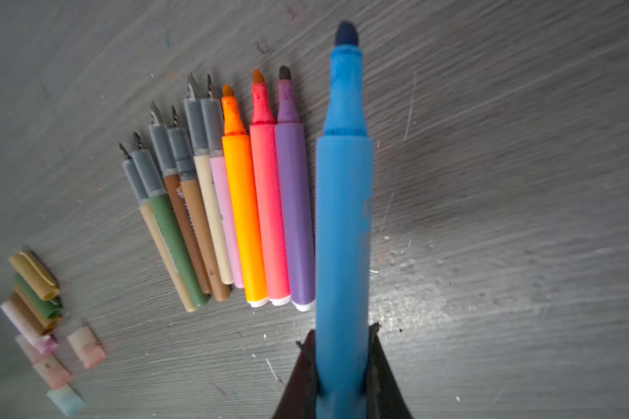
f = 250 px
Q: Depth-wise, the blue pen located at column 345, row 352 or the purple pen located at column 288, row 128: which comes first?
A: The blue pen is closest.
